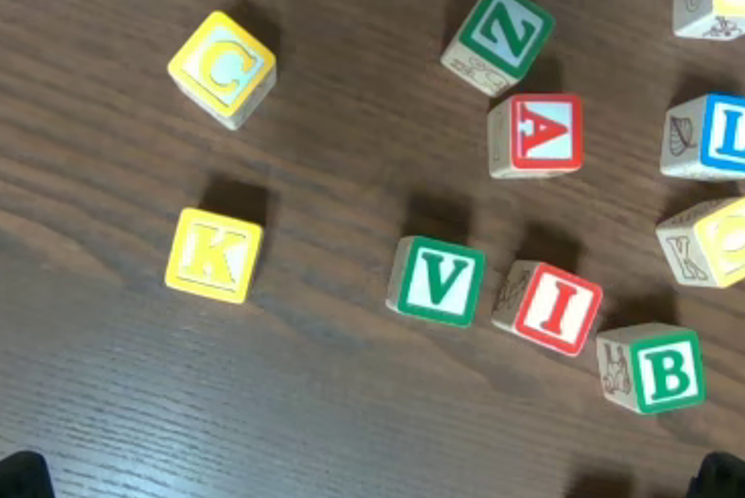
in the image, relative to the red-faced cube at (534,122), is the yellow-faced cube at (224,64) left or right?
left
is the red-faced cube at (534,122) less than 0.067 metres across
yes
